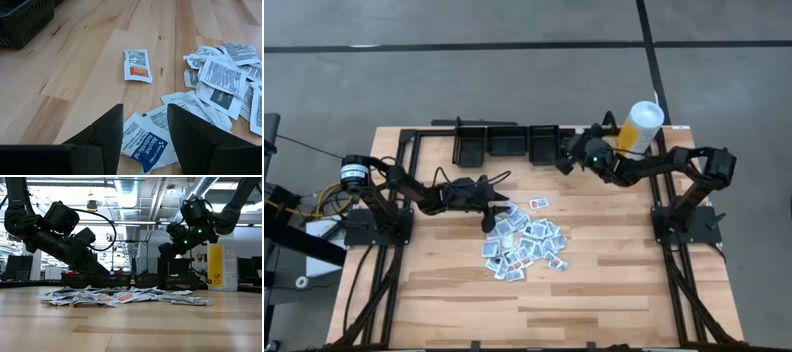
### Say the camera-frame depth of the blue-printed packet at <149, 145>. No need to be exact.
Approx. 14 cm

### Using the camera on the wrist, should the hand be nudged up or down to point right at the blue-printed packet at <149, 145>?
Down

